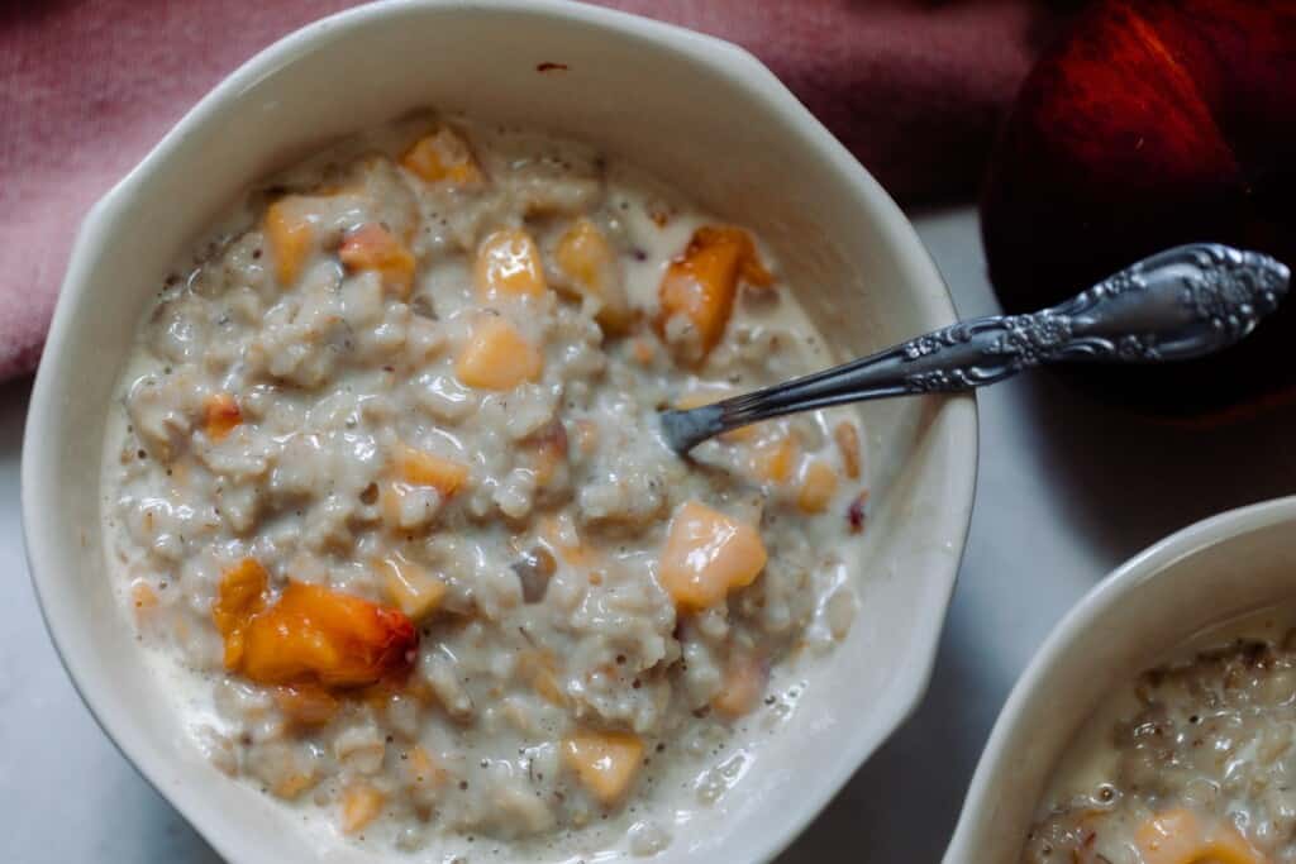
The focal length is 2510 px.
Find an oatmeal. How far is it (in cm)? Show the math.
Position in the image: (477, 491)
Edge pixels: (161, 300), (777, 678)
Size in the image = √((777 - 161)² + (678 - 300)²) = 723 px
Physical size ≈ 10.7 cm
Distance = focal length × physical size / size in the image = 2510 × 10.7 / 723 = 37.1 cm
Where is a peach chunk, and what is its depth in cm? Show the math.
Position in the image: (308, 634)
Edge pixels: (211, 612), (411, 654)
Size in the image = √((411 - 211)² + (654 - 612)²) = 204 px
Physical size ≈ 2.9 cm
Distance = focal length × physical size / size in the image = 2510 × 2.9 / 204 = 35.7 cm
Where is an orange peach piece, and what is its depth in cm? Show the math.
Position in the image: (709, 281)
Edge pixels: (663, 329), (742, 229)
Size in the image = √((742 - 663)² + (329 - 229)²) = 127 px
Physical size ≈ 2.0 cm
Distance = focal length × physical size / size in the image = 2510 × 2.0 / 127 = 39.5 cm
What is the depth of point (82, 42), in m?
0.414
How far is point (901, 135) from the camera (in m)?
0.423
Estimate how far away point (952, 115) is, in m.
0.423
